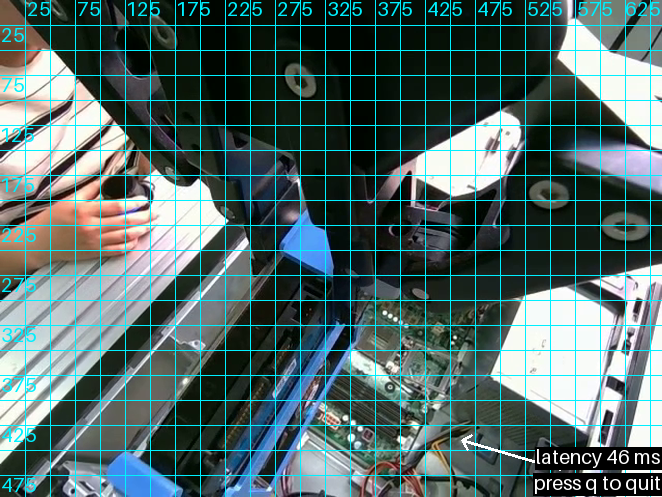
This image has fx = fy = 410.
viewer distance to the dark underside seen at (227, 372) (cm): 13.2
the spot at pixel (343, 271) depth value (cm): 11.6
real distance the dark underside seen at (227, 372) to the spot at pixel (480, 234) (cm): 8.9
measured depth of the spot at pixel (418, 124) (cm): 7.0
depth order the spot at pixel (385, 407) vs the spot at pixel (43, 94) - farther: spot at pixel (43, 94)
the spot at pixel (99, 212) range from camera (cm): 51.0
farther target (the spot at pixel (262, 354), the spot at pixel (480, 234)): spot at pixel (262, 354)
